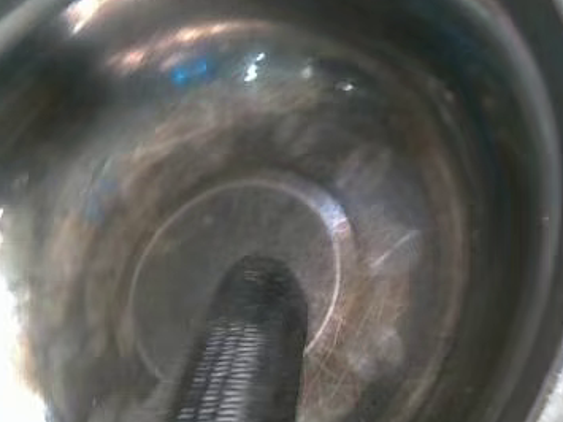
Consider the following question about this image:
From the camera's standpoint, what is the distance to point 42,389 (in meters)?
0.143

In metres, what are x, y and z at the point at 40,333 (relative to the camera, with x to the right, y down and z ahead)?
(-0.053, 0.027, 0.151)

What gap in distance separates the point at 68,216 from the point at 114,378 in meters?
0.040

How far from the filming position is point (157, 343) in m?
0.145

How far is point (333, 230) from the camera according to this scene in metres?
0.140

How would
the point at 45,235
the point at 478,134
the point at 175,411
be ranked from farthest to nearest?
the point at 45,235
the point at 478,134
the point at 175,411

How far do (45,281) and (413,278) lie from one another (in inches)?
3.40

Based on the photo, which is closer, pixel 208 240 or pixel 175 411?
pixel 175 411

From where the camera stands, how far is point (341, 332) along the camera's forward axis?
0.128m

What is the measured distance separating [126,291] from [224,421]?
0.314ft

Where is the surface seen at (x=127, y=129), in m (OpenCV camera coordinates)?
(-0.036, -0.020, 0.160)

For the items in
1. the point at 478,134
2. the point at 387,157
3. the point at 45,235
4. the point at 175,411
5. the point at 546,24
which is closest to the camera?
the point at 175,411

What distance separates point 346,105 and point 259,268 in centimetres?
6.3

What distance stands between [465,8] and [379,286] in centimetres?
5.6

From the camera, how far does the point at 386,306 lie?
4.99 inches

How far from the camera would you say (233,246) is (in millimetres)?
149

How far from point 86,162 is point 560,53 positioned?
11.4cm

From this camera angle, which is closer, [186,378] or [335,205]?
[186,378]

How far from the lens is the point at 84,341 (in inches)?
5.92

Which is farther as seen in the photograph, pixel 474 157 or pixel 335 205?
pixel 335 205

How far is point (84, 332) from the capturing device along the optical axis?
0.152m

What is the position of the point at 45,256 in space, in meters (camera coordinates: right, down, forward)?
(-0.055, 0.011, 0.158)

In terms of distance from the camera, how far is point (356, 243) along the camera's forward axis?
13.6 centimetres
